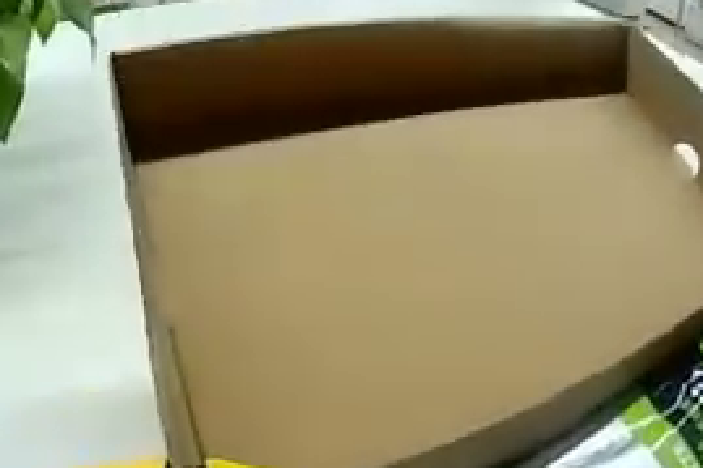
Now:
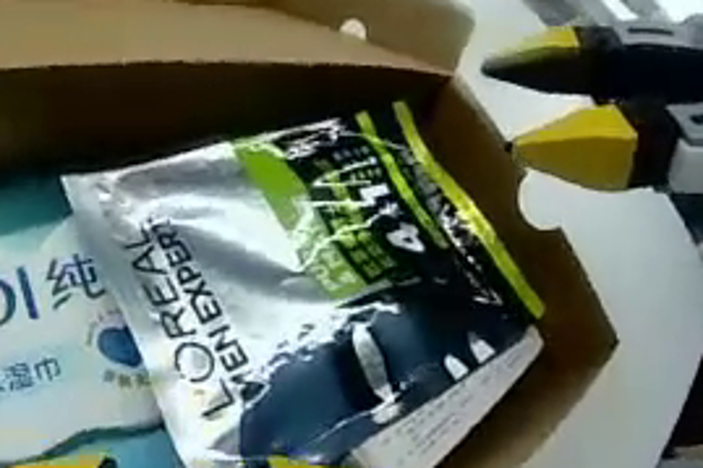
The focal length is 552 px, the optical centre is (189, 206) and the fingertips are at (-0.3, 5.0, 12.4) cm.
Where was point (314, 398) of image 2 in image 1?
out of view
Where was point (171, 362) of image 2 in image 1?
out of view
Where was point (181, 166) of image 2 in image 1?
[590, 451]
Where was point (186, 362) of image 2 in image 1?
out of view
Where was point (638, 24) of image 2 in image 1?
out of view
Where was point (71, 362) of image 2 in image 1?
out of view
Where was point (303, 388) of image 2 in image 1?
out of view
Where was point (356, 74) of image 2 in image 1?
[698, 317]
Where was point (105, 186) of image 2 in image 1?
out of view
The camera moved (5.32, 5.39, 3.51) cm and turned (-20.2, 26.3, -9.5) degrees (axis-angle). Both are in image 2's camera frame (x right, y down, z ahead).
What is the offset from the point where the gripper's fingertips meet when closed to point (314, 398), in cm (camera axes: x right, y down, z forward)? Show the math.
Same point in image 1: out of view, so can't triangulate
Depth ~ 14.7 cm
Right of the camera ~ 3.6 cm
Down from the camera ~ 5.4 cm
Offset = (right, down, depth) - fingertips = (3.6, 5.4, 14.7) - (-0.3, 5.0, 12.4) = (3.9, 0.4, 2.3) cm
Is that point where the fingertips would close? no
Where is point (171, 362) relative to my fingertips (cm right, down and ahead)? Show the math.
Same point in image 1: out of view, so can't triangulate
Depth ~ 14.8 cm
Right of the camera = (x - centre x) * depth / focal length = (171 - 189) * 14.8 / 552 = -0.5 cm
Down from the camera = (y - centre y) * depth / focal length = (362 - 206) * 14.8 / 552 = 4.2 cm
Offset = (right, down, depth) - fingertips = (-0.5, 4.2, 14.8) - (-0.3, 5.0, 12.4) = (-0.2, -0.8, 2.4) cm
Is that point where the fingertips would close? no
